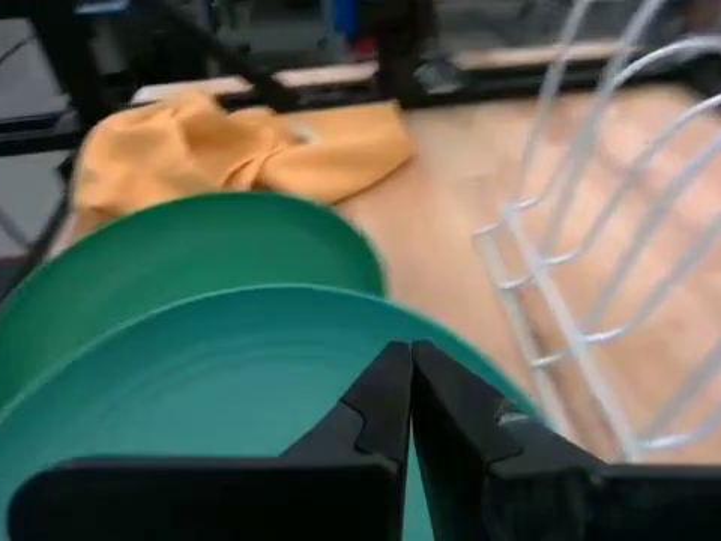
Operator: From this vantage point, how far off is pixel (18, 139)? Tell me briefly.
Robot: Looking through the camera, pixel (18, 139) is about 0.578 meters away.
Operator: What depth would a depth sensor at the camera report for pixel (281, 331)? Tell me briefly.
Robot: From the lens, pixel (281, 331) is about 0.258 meters away.
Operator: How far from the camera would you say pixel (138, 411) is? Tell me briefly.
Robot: Along the camera's viewing axis, pixel (138, 411) is 0.235 meters out.
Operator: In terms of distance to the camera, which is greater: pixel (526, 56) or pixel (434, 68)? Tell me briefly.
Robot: Of pixel (526, 56) and pixel (434, 68), the one sitting further away is pixel (526, 56).
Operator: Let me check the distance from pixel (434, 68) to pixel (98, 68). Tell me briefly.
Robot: Pixel (434, 68) and pixel (98, 68) sit about 0.393 meters from each other.
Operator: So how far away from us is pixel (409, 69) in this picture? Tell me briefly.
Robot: The distance between the lens and pixel (409, 69) is 0.578 meters.
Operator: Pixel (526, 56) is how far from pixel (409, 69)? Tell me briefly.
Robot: A straight line from pixel (409, 69) to pixel (526, 56) would be 0.245 meters long.
